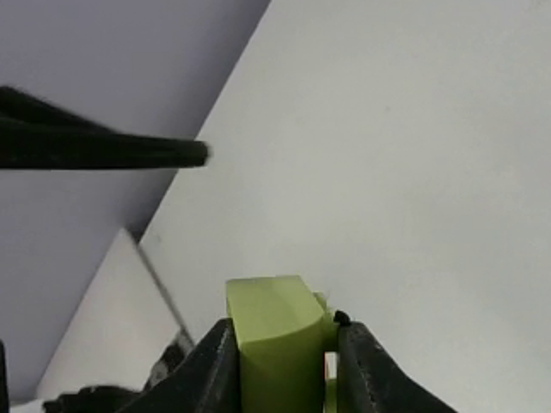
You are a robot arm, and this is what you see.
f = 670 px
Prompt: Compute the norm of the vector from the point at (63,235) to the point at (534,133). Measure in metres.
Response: Roughly 0.553 m.

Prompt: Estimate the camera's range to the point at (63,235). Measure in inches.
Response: Roughly 31.0 in.

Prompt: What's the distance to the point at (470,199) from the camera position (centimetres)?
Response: Roughly 45.6 cm.

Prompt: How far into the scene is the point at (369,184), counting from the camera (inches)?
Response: Roughly 20.8 in.

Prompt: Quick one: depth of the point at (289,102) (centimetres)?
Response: Roughly 62.5 cm.

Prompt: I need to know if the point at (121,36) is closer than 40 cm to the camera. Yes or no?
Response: No.

